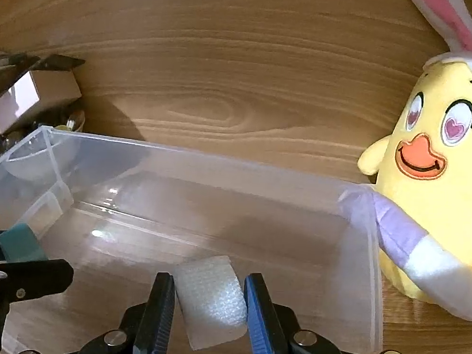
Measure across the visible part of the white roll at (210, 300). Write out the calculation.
Real size ≈ 3.7 cm
Endpoints: (201, 259), (221, 344)
Size in pixels = √((221 − 201)² + (344 − 259)²) = 87 px
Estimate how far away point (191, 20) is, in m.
0.219
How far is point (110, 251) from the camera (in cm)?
22.0
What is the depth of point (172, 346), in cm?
16.5
